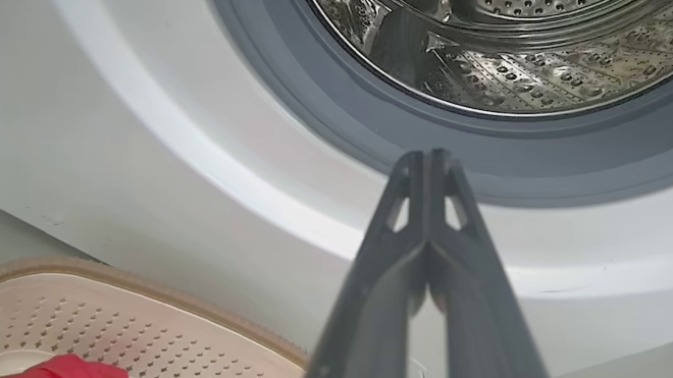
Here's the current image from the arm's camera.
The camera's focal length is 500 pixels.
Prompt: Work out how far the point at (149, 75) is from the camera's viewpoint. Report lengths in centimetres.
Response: 34.0 centimetres, roughly.

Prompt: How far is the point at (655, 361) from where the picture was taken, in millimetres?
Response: Depth: 950 millimetres.

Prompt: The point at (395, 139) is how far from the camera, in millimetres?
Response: Looks like 336 millimetres.

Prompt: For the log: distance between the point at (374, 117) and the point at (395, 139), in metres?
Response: About 0.022 metres, straight-line.

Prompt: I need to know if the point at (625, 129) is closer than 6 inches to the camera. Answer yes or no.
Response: No

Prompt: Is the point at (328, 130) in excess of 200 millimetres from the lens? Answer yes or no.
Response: Yes

